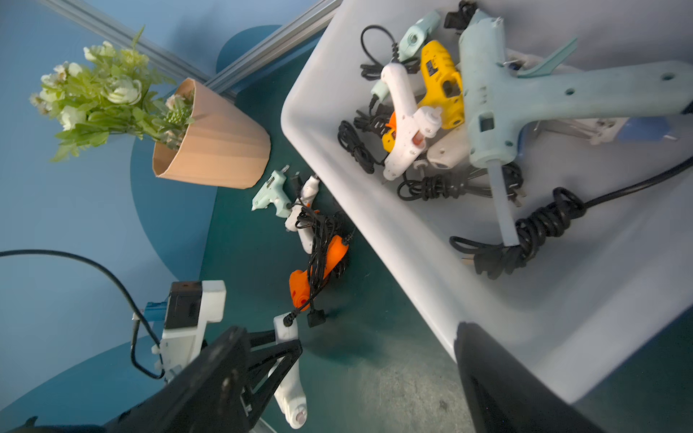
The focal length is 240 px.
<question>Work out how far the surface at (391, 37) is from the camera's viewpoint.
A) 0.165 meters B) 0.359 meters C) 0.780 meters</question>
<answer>B) 0.359 meters</answer>
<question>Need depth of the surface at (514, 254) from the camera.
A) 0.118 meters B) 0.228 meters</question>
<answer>B) 0.228 meters</answer>
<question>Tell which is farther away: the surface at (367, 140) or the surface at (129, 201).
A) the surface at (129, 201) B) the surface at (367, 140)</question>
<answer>A) the surface at (129, 201)</answer>
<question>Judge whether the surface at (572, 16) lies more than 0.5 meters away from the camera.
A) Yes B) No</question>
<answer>B) No</answer>
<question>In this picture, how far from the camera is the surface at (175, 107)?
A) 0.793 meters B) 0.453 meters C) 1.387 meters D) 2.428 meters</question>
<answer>B) 0.453 meters</answer>
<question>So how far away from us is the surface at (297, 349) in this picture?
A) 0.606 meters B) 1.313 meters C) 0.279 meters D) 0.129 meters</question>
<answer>C) 0.279 meters</answer>
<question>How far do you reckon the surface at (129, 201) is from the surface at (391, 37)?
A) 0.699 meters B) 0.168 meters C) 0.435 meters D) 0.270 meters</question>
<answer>A) 0.699 meters</answer>
